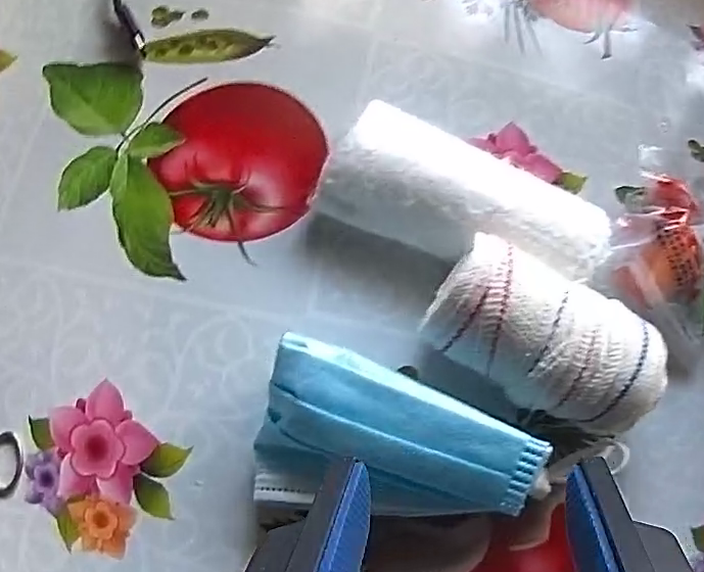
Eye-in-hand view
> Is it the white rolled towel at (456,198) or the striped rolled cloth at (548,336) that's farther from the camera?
white rolled towel
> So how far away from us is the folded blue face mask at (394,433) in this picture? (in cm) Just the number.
17.4
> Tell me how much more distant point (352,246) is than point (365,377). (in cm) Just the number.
4.8
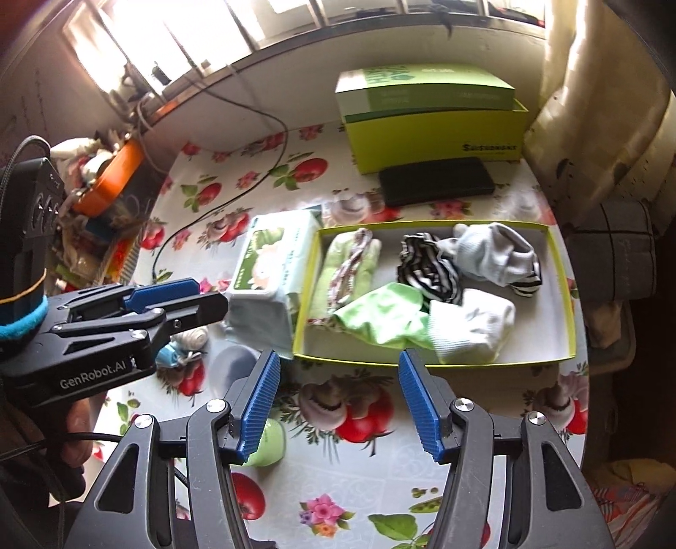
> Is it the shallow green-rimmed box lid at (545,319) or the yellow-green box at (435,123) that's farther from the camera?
yellow-green box
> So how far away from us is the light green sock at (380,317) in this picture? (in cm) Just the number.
24.3
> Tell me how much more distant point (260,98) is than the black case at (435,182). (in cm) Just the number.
9.4
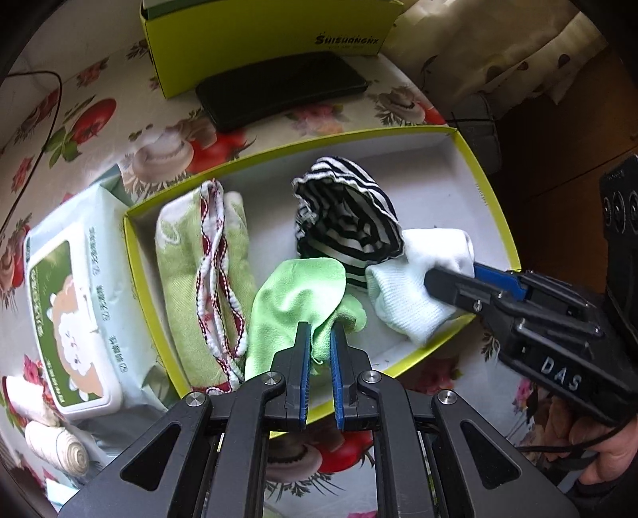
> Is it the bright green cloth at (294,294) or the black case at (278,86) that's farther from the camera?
black case
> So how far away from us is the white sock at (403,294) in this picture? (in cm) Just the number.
13.8
